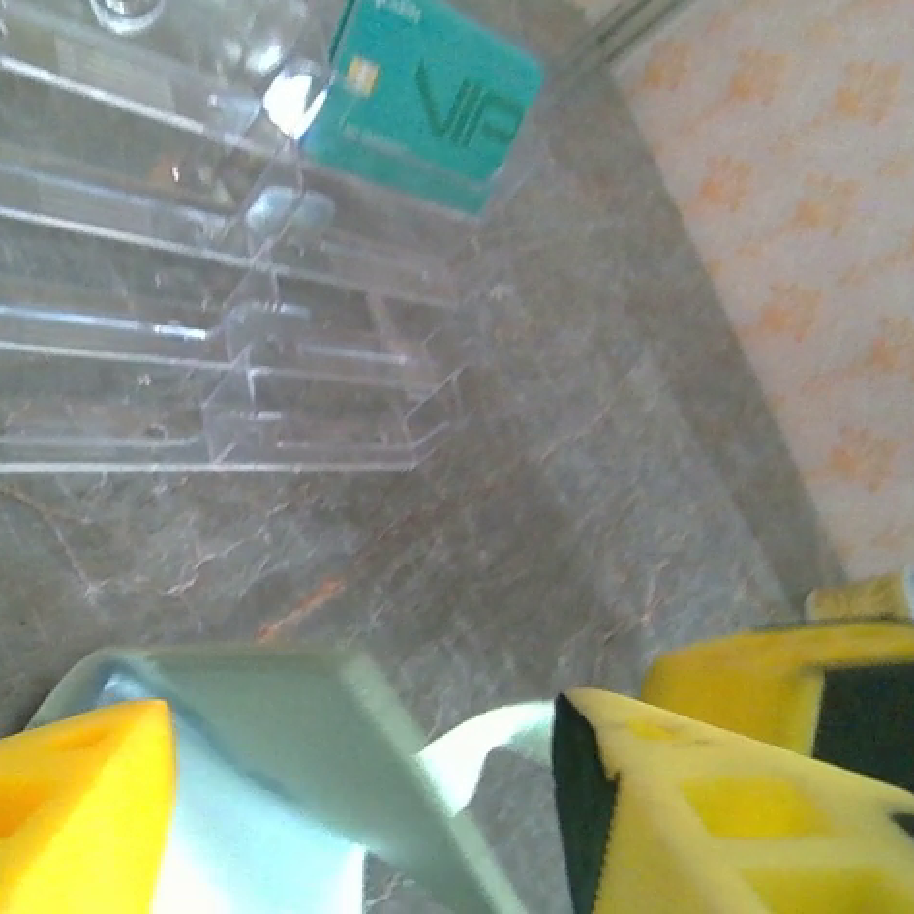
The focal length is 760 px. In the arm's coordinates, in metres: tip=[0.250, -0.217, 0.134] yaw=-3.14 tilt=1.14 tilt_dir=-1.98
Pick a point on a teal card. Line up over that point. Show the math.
Teal card: at (430, 101)
Spot straight below the gripper: (12, 809)
Error right in the picture ≈ 0.054 m
Error up in the picture ≈ 0.206 m
Picture right, in the arm's axes = (cos(yaw), sin(yaw)) = (cos(-3.14), sin(-3.14)) = (-1.000, -0.002)
Picture up, in the arm's axes = (-sin(yaw), cos(yaw)) = (0.002, -1.000)
Move = error right * picture right + error up * picture up = 0.054 * (-1.000, -0.002) + 0.206 * (0.002, -1.000) = (-0.054, -0.206) m
New position = tip + move = (0.250, -0.217) + (-0.054, -0.206) = (0.196, -0.423) m
Distance to move = sqrt((-0.054)^2 + (-0.206)^2) = 0.213 m
Lined up already (within 0.02 m)? 0.213 >= 0.02, so no
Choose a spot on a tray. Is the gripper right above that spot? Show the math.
Tray: at (132, 275)
Spot straight below the gripper: (12, 809)
Error right in the picture ≈ 0.002 m
Error up in the picture ≈ 0.166 m
Picture right, in the arm's axes = (cos(yaw), sin(yaw)) = (cos(-3.14), sin(-3.14)) = (-1.000, -0.002)
Picture up, in the arm's axes = (-sin(yaw), cos(yaw)) = (0.002, -1.000)
Move = error right * picture right + error up * picture up = 0.002 * (-1.000, -0.002) + 0.166 * (0.002, -1.000) = (-0.002, -0.166) m
New position = tip + move = (0.250, -0.217) + (-0.002, -0.166) = (0.248, -0.383) m
Distance to move = sqrt((-0.002)^2 + (-0.166)^2) = 0.166 m
Lined up (within 0.02 m)? 0.166 >= 0.02, so no
